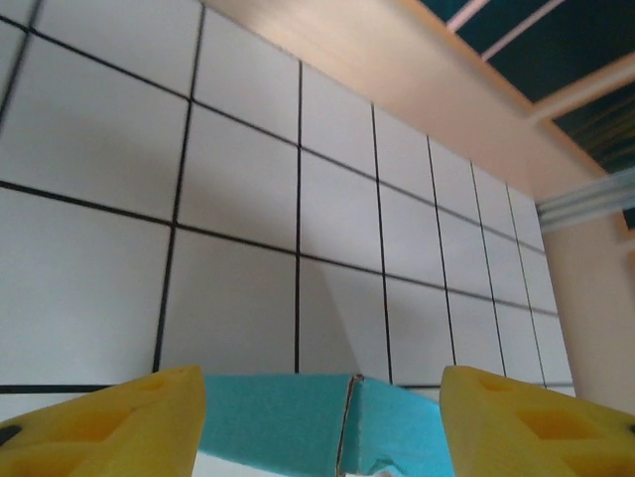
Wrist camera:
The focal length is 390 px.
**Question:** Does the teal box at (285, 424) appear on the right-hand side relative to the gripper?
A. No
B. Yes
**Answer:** A.

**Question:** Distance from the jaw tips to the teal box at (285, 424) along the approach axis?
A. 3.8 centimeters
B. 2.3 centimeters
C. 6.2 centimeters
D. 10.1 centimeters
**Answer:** B.

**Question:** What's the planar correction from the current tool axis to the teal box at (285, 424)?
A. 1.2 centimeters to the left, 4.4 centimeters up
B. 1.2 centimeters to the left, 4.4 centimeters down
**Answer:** B.

